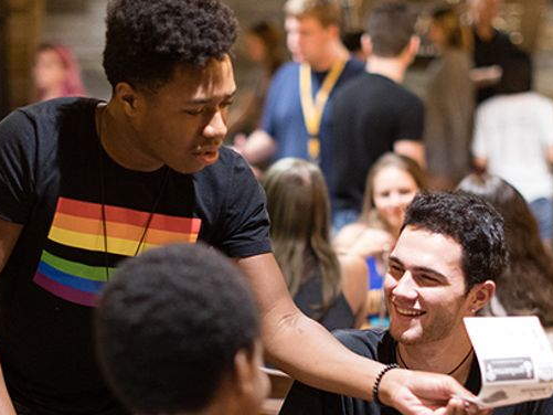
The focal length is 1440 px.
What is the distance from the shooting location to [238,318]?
136cm

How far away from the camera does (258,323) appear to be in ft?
4.61

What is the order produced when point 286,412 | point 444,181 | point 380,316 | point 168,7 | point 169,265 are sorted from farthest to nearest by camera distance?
point 444,181
point 380,316
point 286,412
point 168,7
point 169,265

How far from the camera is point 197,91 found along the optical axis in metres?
2.30

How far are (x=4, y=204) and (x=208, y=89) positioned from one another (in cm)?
40

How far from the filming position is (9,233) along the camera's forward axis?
2.43m

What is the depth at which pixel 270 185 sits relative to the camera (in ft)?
14.1

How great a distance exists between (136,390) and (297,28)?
199 inches

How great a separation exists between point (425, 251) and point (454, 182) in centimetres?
614

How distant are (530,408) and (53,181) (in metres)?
0.99

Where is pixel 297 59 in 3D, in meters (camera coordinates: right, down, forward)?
(0.10, -0.68, 6.63)

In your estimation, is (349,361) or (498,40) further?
(498,40)

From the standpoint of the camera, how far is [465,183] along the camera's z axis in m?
4.75

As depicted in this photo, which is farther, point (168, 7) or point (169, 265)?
point (168, 7)

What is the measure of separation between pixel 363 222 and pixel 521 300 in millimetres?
1190

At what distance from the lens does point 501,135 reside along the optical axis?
27.0 ft

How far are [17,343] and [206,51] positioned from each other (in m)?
0.65

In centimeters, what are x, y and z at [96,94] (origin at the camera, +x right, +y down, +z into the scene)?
(-117, -74, 943)

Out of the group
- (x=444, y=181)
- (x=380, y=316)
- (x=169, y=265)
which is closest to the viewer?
(x=169, y=265)

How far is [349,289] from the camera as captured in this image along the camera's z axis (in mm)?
4440

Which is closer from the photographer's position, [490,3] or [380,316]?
[380,316]

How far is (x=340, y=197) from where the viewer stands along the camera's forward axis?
249 inches

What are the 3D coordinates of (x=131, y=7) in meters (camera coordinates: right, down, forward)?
(-0.23, -0.32, 2.30)
